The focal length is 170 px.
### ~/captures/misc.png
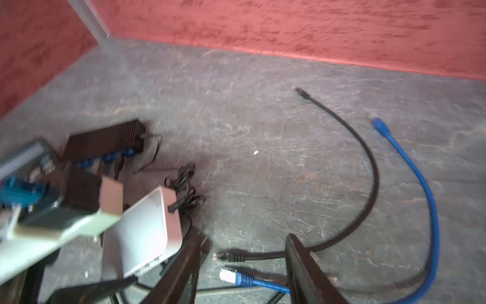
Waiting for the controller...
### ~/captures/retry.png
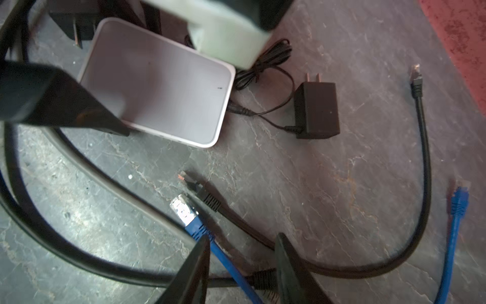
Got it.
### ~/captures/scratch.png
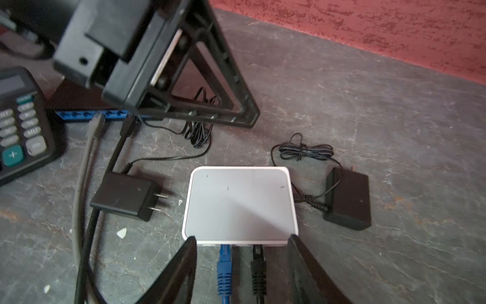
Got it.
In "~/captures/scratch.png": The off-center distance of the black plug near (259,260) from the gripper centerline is 0.7 in to the right.
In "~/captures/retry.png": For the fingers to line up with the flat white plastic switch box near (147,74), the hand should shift 2.7 in to the left.
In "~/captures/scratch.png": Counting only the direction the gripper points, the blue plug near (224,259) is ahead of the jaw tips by 1.2 in.
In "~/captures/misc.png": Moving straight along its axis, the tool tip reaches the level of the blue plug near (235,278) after 2.4 in.
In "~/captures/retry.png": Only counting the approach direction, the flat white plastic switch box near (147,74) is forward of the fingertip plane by 3.1 in.
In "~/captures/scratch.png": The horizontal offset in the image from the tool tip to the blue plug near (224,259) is 0.5 in to the left.
